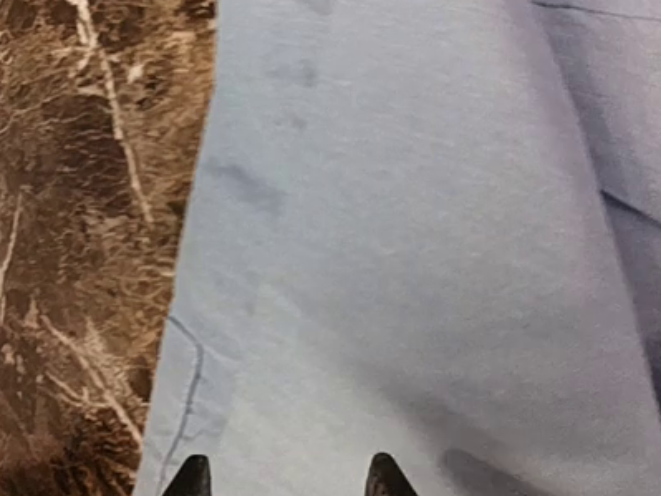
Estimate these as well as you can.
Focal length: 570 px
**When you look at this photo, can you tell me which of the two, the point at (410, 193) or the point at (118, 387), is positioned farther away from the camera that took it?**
point at (118, 387)

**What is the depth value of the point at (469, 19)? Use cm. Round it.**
11

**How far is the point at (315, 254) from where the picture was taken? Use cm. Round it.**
14

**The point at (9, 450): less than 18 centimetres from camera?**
no

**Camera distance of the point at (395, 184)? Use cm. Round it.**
12

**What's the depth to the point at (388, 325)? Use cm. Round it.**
12

